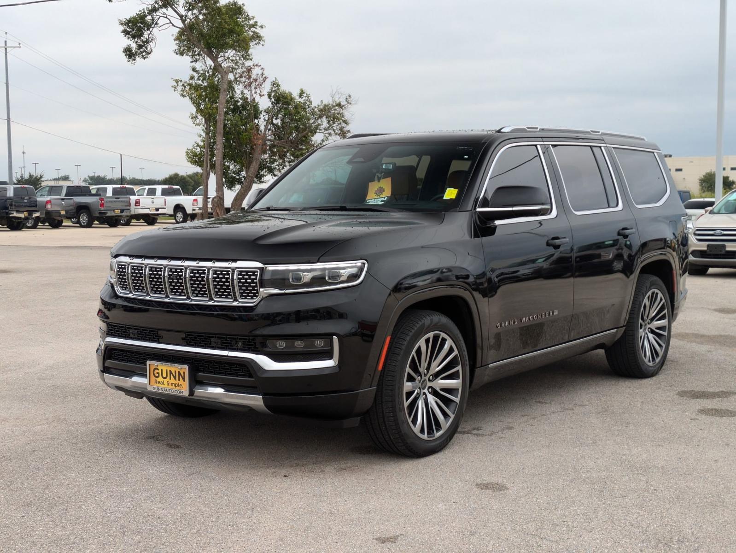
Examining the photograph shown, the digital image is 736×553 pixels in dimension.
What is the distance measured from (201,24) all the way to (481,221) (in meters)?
30.5

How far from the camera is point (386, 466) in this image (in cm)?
488

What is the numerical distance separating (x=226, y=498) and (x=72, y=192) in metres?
39.8

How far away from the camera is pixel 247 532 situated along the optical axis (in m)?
3.89

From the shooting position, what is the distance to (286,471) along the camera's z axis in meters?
4.79

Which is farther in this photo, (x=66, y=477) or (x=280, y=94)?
(x=280, y=94)

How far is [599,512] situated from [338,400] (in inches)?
55.6

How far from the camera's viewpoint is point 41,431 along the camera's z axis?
18.5ft

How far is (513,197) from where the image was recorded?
5.38 metres

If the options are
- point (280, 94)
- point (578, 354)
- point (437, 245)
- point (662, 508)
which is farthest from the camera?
point (280, 94)

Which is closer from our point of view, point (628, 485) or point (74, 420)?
point (628, 485)

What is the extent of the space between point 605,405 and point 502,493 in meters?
2.16

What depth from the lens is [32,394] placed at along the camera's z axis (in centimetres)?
668

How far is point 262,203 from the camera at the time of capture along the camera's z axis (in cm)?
636

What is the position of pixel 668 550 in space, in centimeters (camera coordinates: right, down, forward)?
(129, 117, 367)

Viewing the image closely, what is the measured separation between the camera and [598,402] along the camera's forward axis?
640 cm

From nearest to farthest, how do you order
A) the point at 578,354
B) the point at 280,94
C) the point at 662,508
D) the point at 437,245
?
the point at 662,508
the point at 437,245
the point at 578,354
the point at 280,94

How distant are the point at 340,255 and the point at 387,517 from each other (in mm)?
1336

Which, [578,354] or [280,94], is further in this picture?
[280,94]

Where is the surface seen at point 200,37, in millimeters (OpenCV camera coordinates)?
(-6586, -9412, 33656)

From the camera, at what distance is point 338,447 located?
17.3 feet

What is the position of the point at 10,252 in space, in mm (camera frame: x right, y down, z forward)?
(-9667, -654, 23156)

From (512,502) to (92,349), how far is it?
18.2ft
